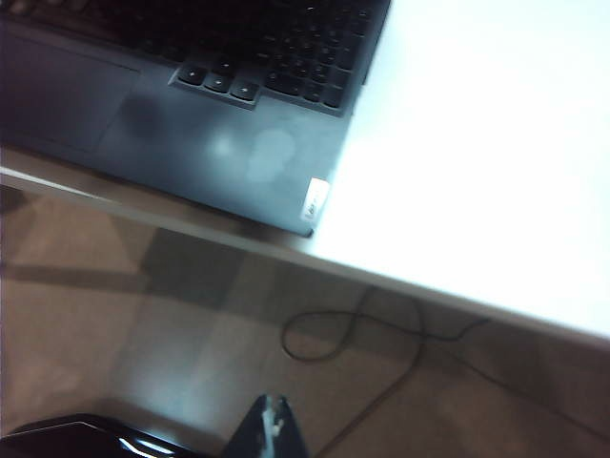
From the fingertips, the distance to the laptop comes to 0.259 metres.
